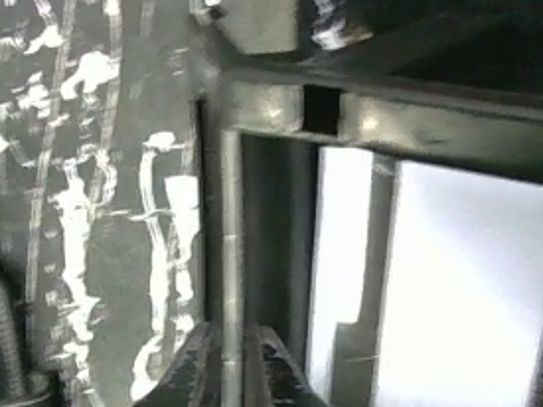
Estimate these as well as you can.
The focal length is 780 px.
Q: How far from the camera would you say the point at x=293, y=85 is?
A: 10.5 cm
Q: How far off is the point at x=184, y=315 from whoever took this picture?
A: 24.1 cm
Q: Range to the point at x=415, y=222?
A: 17.3 cm
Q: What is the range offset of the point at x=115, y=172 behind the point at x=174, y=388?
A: 13.1 cm
